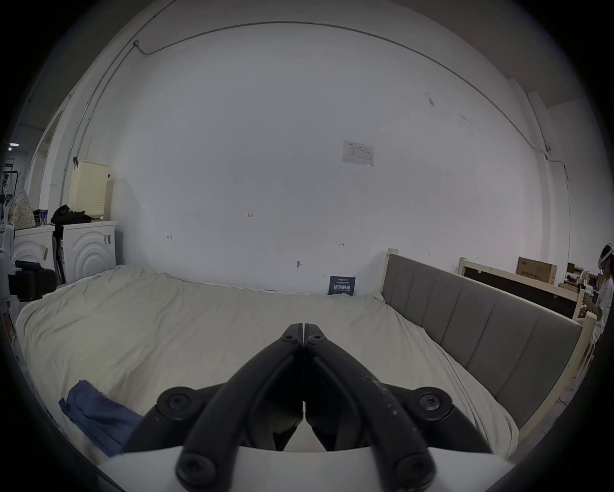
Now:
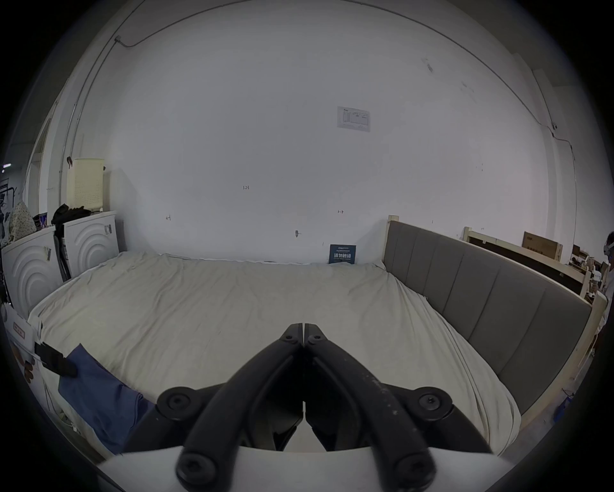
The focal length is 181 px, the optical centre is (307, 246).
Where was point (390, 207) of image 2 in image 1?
[389, 241]
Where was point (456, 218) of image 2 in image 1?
[453, 250]
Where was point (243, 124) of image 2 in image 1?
[252, 152]
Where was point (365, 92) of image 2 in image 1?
[369, 127]
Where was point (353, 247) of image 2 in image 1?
[352, 279]
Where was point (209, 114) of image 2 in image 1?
[219, 137]
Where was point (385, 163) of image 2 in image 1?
[386, 197]
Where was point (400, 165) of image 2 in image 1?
[400, 199]
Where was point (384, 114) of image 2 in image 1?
[387, 150]
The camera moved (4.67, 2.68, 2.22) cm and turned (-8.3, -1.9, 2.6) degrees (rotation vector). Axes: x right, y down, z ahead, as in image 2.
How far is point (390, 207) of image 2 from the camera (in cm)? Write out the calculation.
Same point in image 1: (389, 241)
Lens distortion: too large to triangulate
Estimated depth ≈ 113.0 cm
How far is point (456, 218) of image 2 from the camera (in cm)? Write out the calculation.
Same point in image 1: (453, 250)
Lens distortion: too large to triangulate
Estimated depth ≈ 115.2 cm
